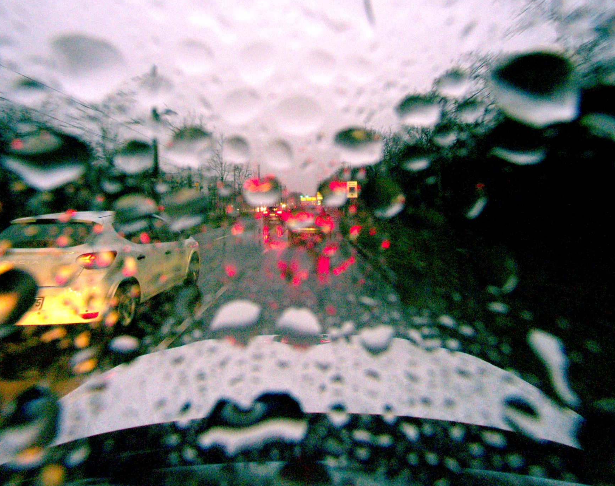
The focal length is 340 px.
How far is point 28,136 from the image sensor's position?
21.2m

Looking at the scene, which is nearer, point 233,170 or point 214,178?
point 214,178

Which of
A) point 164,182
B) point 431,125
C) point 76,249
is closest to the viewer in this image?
point 76,249

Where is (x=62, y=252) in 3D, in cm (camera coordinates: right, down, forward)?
(-246, 9, 339)

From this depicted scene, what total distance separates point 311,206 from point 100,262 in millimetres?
10468

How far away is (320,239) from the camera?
545 inches

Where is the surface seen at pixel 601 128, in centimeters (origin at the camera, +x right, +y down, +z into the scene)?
(853, -330, 995)

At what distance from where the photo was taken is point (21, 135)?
2121 cm

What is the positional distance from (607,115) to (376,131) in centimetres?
2675

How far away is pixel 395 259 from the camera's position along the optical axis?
356 inches

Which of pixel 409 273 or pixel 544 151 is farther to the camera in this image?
pixel 544 151

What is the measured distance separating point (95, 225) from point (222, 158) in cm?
2545

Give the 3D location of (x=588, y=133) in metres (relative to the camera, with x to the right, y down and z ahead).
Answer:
(7.38, -2.87, 9.01)

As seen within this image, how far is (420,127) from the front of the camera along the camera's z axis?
15.2 meters

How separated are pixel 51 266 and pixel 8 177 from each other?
138 ft

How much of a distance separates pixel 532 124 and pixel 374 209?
25203 mm

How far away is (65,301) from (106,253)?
0.78 m

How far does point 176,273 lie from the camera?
5919mm

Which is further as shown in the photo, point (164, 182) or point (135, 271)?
point (164, 182)

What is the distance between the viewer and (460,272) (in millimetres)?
7450

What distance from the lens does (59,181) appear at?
47078 millimetres

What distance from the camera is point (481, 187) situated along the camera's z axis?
1265 centimetres

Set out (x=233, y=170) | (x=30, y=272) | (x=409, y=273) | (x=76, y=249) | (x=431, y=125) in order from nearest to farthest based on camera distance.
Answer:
(x=30, y=272), (x=76, y=249), (x=409, y=273), (x=431, y=125), (x=233, y=170)
